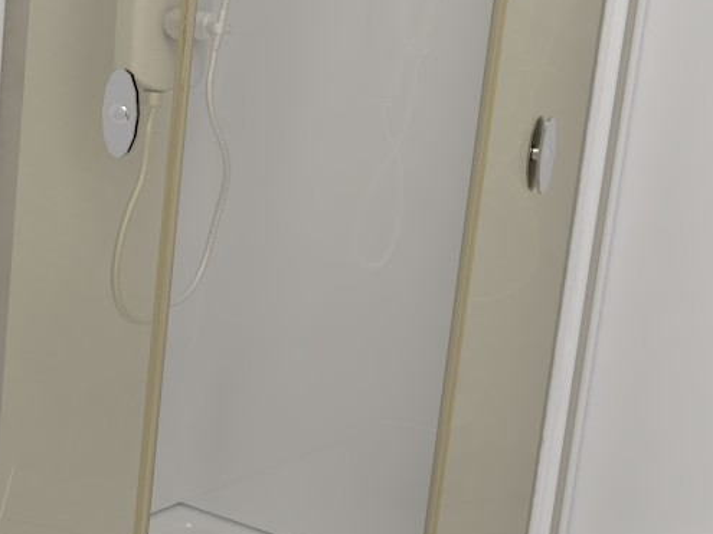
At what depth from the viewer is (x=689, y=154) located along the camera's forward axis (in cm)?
208

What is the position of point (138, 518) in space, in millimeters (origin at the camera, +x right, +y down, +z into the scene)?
(-279, 326, 1698)

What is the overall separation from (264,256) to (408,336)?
0.35m

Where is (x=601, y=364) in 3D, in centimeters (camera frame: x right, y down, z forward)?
(43, 17, 220)

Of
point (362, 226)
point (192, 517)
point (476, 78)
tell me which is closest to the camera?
point (476, 78)

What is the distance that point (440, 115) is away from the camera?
2.31 m

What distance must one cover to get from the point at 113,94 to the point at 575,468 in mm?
1078

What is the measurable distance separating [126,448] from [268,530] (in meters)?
0.97

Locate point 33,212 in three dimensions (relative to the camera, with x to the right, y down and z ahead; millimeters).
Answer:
(-400, -68, 1657)

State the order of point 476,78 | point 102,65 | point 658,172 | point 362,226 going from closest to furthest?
point 102,65
point 658,172
point 476,78
point 362,226

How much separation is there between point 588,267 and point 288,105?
78 cm

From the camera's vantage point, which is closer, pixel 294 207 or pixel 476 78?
pixel 476 78

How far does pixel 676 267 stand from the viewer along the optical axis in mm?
2107

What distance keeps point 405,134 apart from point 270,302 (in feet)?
1.49

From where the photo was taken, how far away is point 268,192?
8.28ft

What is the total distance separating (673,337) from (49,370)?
102cm

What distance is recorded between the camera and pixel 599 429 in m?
2.21

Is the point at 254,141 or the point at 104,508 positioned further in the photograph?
the point at 254,141

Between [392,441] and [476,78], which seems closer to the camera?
[476,78]

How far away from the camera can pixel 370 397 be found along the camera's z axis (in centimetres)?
244

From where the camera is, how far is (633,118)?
2.12m

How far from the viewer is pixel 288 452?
2.56m

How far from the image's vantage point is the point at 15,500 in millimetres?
1727
